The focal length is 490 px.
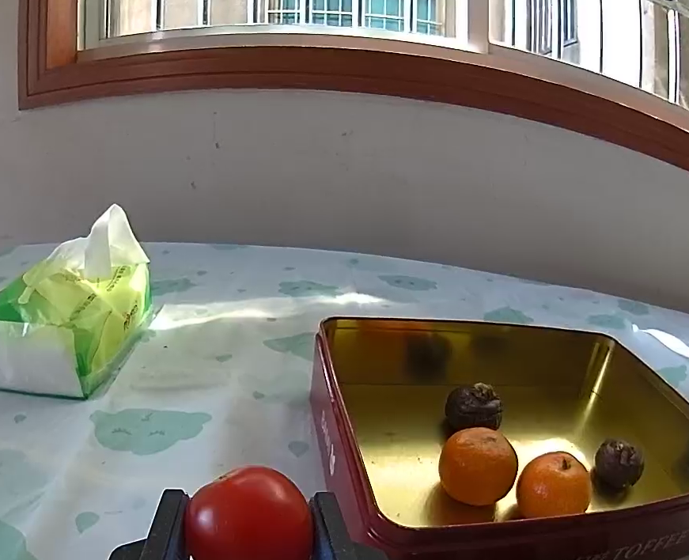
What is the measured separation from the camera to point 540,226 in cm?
72.2

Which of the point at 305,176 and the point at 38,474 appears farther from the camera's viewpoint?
the point at 305,176

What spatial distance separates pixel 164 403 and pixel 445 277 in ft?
1.316

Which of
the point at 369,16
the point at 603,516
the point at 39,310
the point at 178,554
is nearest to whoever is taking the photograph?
the point at 178,554

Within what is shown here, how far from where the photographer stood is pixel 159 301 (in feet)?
1.394

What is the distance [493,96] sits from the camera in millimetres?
664

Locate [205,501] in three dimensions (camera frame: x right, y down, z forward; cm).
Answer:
(-3.0, 4.8, 9.6)

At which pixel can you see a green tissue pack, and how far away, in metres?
(62, 336), 0.255 metres

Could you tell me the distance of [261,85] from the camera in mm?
679

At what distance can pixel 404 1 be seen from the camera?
83.1 cm

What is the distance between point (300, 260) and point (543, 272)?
405 millimetres

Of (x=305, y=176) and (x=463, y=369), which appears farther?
(x=305, y=176)

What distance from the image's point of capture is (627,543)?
0.168 m

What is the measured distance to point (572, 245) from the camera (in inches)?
28.59

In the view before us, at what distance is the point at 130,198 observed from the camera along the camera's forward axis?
2.430 feet

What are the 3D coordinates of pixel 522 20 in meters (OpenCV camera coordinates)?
(0.374, -0.529, 0.833)

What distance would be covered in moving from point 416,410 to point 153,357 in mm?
187

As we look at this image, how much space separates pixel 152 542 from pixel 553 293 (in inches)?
23.93
